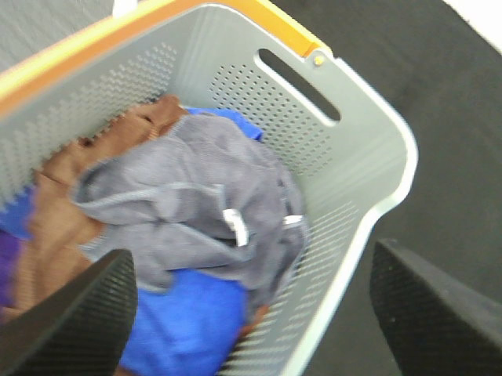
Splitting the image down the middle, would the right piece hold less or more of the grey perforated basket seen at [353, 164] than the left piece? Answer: more
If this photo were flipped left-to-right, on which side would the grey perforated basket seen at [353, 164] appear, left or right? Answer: left
